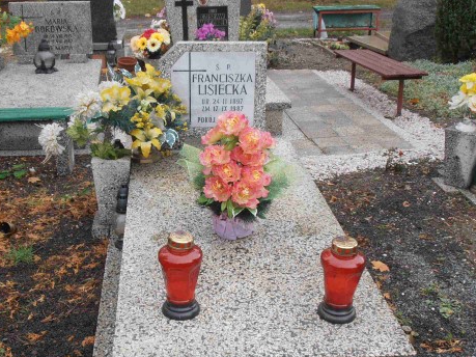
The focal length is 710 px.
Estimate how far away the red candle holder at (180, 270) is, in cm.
221.0
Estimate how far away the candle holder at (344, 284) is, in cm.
214.0
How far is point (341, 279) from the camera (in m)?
2.073
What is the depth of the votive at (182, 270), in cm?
221.0
